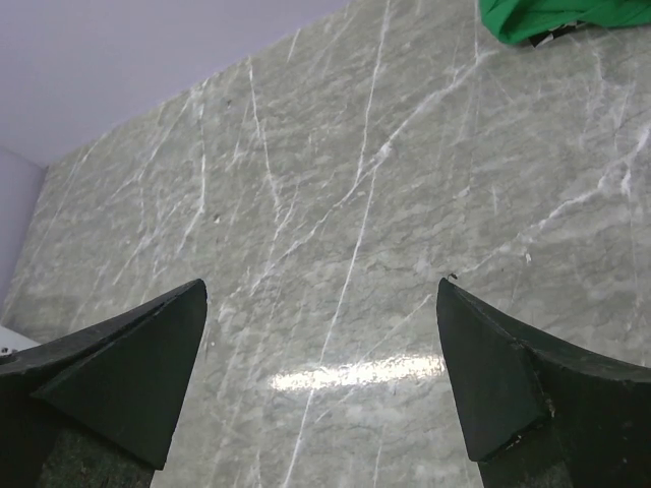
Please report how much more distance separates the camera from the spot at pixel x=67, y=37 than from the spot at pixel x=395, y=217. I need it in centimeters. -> 20.7 centimetres.
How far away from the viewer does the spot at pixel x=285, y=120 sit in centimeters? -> 52.4 centimetres.
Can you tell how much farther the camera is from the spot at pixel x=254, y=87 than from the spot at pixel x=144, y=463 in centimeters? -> 48.1 centimetres.
